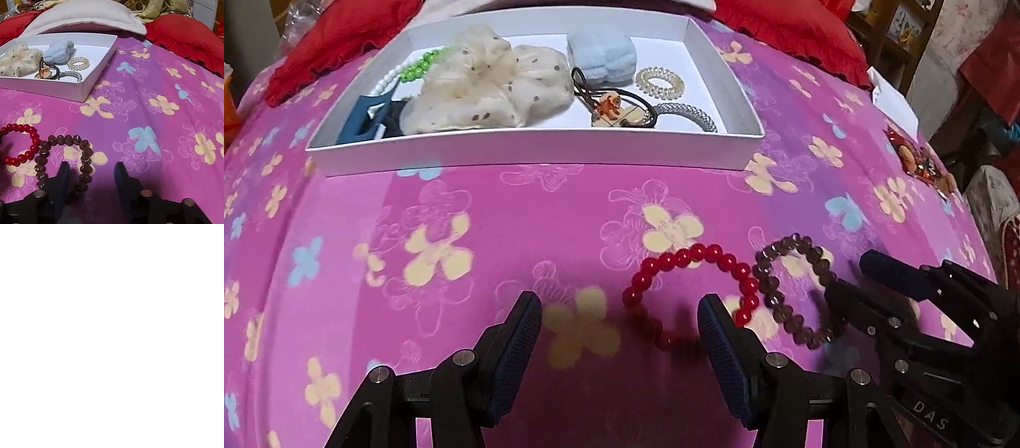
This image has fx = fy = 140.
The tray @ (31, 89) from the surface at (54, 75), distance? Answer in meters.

Roughly 0.043 m

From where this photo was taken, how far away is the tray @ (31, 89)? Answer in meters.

Roughly 0.199 m

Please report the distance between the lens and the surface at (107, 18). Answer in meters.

Roughly 0.366 m

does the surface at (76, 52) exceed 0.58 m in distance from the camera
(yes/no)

No

